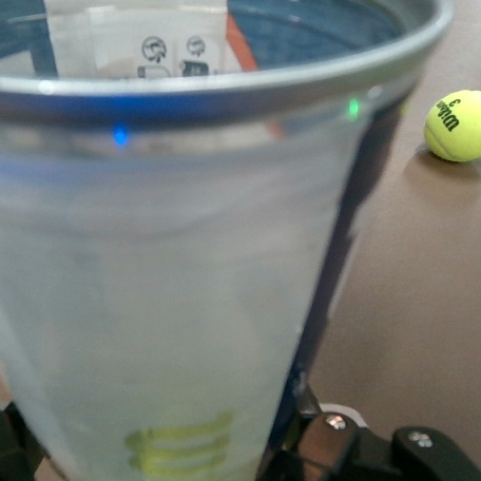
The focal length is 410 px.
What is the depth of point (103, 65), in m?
0.20
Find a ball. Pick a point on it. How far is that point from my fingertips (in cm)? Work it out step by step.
Where the fingertips would meet: pixel (171, 386), depth ≈ 16.4 cm
Ball: pixel (466, 122), depth ≈ 37.4 cm
Forward = object depth - fingertip depth = 37.4 - 16.4 = 21.0 cm
Right of the fingertips ≈ 25.9 cm
Down from the fingertips ≈ -16.3 cm
Straight-line distance = √(forward² + right² + down²) = √(21.0² + 25.9² + (-16.3)²) = 37.1 cm
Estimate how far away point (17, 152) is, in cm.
7.7
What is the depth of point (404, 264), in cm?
30.4
